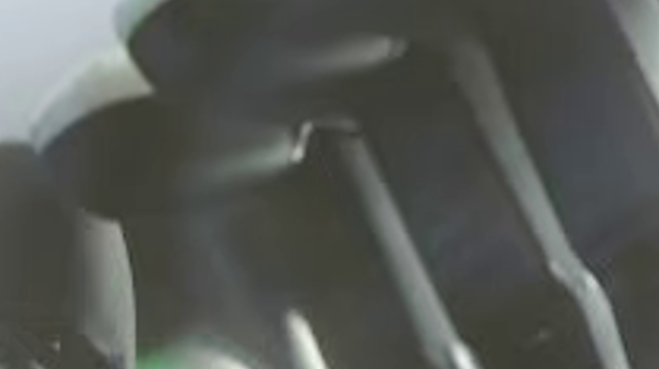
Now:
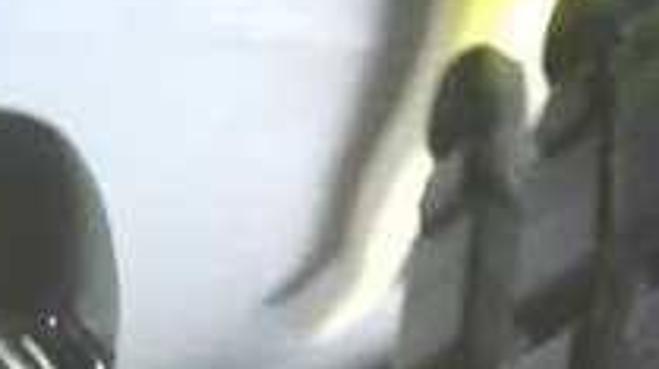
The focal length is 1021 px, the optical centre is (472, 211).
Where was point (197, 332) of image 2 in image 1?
out of view
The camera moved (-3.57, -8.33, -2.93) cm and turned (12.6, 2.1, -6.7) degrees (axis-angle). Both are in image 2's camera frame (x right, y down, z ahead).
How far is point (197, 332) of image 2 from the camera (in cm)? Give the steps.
In image 1: out of view, so can't triangulate
Depth by eye: about 45.0 cm
